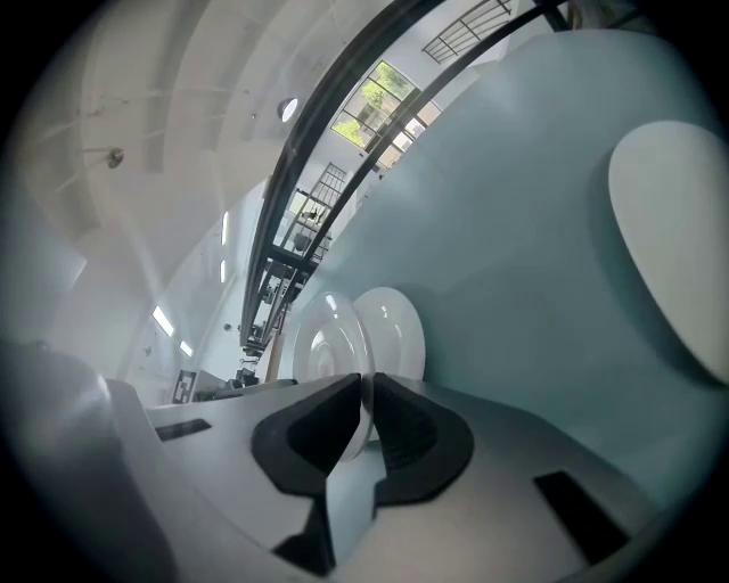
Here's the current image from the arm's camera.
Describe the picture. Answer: A fisheye view shows a gripper with black fingers holding a white plate over a pale blue-green surface with other white dishes, in a bright room with windows.
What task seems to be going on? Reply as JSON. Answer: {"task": "picking up or placing a white plate with a gripper"}
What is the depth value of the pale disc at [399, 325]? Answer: 176mm
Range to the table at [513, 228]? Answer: 110mm
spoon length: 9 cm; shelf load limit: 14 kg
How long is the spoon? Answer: The spoon is 9 cm long.
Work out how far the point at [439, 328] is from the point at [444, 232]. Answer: 103mm
